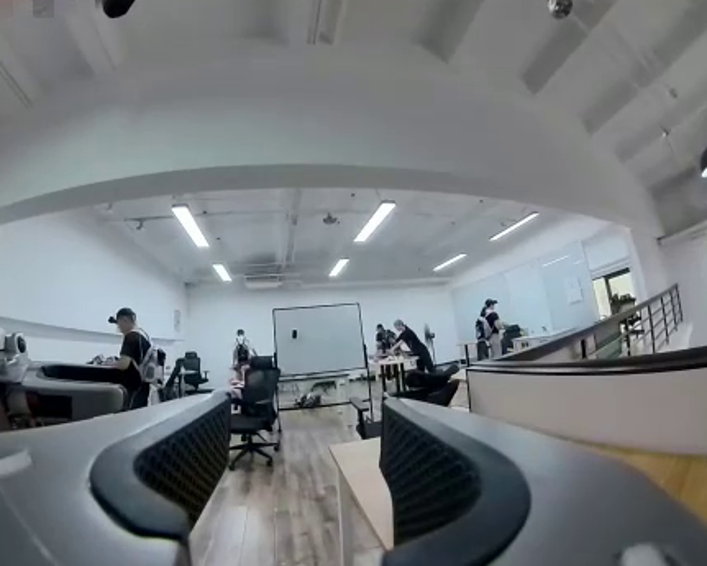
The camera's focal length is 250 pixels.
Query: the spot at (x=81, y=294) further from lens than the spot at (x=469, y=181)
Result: Yes
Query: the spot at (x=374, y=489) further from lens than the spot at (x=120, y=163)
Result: No
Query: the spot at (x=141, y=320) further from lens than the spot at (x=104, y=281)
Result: Yes
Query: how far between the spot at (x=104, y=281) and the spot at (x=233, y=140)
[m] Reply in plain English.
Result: Looks like 3.35 m.
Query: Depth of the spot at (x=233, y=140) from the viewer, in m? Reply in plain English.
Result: Somewhere near 1.15 m.
